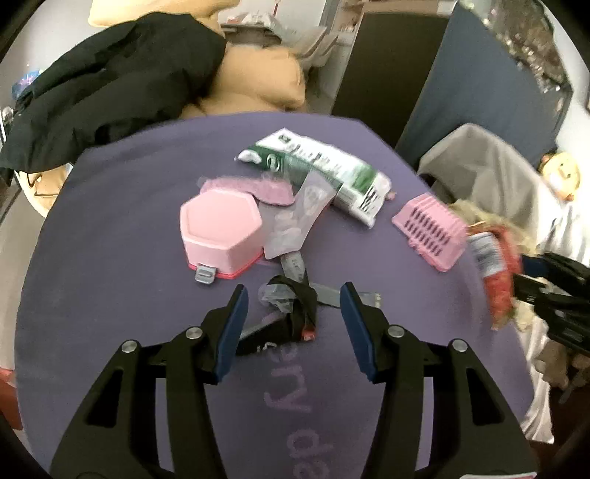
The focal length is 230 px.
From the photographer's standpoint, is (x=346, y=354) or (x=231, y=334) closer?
(x=231, y=334)

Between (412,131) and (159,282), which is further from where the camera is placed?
(412,131)

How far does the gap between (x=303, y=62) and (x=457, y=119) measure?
1774mm

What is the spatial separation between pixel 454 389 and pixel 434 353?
24 millimetres

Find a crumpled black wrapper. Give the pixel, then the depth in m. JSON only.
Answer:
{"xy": [295, 317], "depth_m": 0.136}

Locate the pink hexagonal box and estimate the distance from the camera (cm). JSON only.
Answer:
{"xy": [221, 232], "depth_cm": 14.5}

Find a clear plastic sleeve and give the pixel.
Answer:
[299, 217]

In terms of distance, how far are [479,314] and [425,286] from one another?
0.269ft

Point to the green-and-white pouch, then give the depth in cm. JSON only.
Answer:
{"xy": [321, 170], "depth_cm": 21.3}

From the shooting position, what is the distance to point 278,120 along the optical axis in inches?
13.66

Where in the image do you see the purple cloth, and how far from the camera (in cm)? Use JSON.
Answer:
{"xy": [111, 295], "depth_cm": 12.8}

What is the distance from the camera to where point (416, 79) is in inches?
13.73

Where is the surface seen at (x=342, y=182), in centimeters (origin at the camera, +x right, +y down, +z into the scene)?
(4.7, -4.9, 20.6)

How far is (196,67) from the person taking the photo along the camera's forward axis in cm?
36.4

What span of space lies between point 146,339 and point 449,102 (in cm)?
63.1

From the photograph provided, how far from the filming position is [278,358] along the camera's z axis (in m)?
0.13

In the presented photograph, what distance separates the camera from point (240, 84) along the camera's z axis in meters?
0.46

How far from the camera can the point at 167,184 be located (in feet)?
0.70

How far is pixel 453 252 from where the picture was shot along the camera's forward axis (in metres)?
0.18

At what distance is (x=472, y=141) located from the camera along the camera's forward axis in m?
0.37

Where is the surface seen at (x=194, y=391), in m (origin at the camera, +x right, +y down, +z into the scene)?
(-0.028, 0.045, 0.049)
